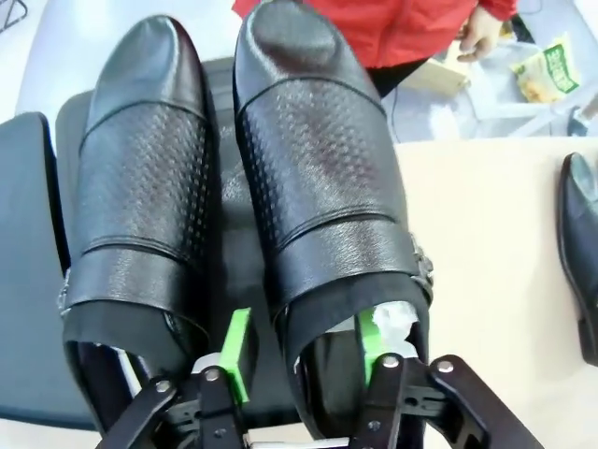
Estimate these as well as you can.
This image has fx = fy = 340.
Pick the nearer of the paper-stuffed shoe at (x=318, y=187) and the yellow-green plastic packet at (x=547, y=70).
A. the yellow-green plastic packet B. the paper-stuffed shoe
B
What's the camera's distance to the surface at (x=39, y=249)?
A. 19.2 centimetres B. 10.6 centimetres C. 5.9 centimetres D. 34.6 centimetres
A
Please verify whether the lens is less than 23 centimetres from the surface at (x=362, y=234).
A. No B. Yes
B
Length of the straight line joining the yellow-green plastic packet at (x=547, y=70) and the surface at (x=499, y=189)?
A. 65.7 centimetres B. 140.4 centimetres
B
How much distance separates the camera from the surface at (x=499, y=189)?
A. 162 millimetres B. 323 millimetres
B
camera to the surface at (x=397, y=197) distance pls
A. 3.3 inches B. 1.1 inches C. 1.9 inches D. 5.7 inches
D
